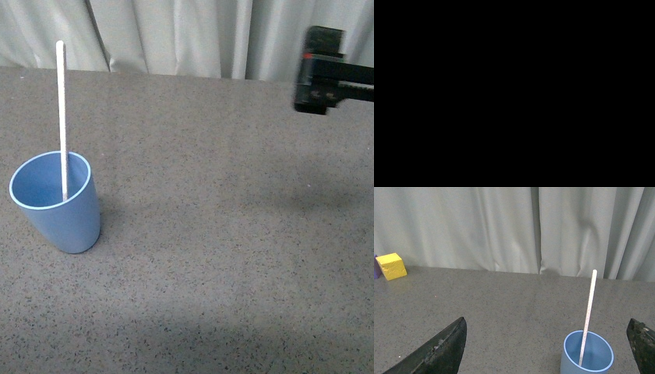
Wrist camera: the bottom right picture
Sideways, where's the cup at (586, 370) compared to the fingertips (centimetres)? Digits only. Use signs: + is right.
7.5
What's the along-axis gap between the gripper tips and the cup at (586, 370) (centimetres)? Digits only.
10.2
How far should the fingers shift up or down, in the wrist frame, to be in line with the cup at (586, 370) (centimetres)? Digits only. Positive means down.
16.9
